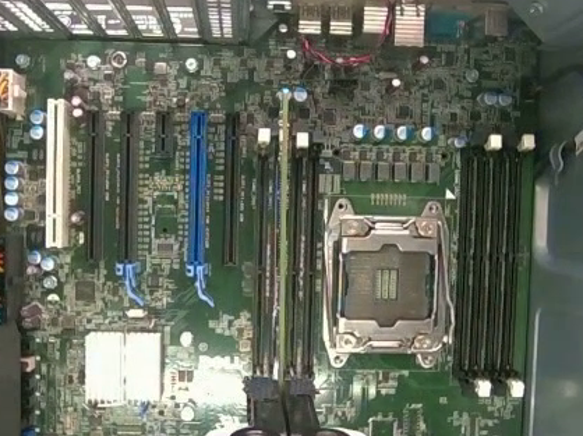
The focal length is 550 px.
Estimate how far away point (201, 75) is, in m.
0.331
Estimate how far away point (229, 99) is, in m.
0.332
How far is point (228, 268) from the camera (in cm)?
33.6
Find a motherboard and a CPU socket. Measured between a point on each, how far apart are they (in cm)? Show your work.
Motherboard: pixel (237, 215), depth ≈ 33.4 cm
CPU socket: pixel (387, 277), depth ≈ 33.7 cm
Gap in the image plane ≈ 9.9 cm
Depth gap = 33.7 − 33.4 = 0.3 cm
Distance = √(gap in the image plane² + depth gap²) = √(9.9² + 0.3²) = 9.9 cm
